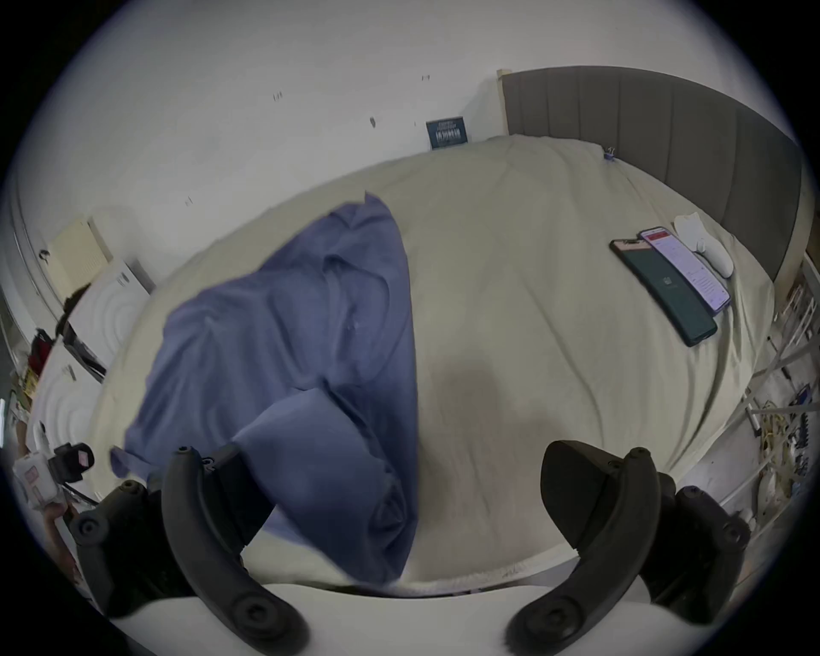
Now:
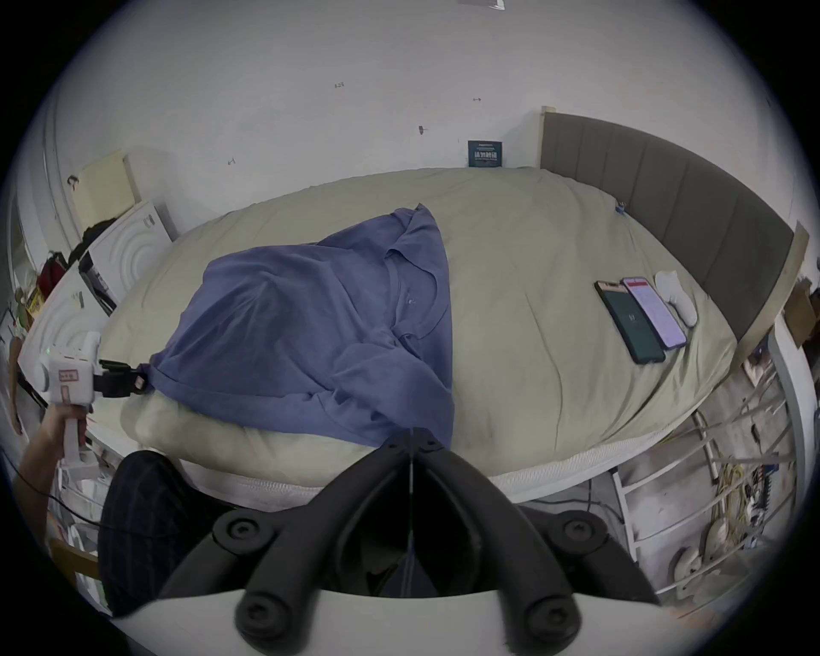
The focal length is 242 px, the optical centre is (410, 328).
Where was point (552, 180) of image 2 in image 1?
[526, 143]
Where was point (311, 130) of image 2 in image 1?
[259, 150]
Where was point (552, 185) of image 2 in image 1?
[525, 146]
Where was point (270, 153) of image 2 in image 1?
[223, 184]
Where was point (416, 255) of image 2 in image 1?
[363, 257]
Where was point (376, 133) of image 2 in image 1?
[325, 137]
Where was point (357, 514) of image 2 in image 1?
on the gripper
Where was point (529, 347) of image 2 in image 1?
[541, 362]
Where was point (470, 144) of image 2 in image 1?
[429, 125]
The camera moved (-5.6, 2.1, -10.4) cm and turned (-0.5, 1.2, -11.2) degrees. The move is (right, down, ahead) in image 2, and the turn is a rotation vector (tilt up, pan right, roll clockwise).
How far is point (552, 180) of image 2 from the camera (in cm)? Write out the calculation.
Match in image 1: (526, 143)
Lens distortion: too large to triangulate
Estimated depth: about 68.7 cm
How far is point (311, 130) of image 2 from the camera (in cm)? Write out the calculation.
Match in image 1: (259, 150)
Lens distortion: too large to triangulate
Estimated depth: about 82.5 cm
